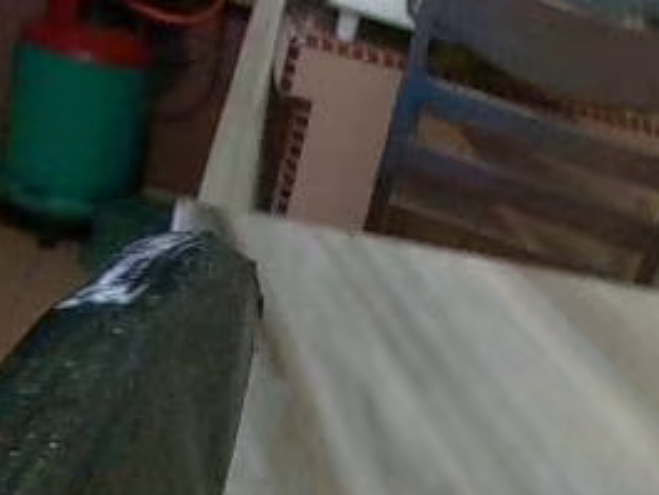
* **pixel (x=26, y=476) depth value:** 6 cm.
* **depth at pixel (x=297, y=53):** 125 cm.
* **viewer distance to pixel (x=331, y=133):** 127 cm.
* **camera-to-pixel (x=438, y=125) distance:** 123 cm.
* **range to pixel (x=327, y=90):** 125 cm.
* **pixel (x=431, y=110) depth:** 120 cm.
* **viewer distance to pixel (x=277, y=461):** 39 cm.
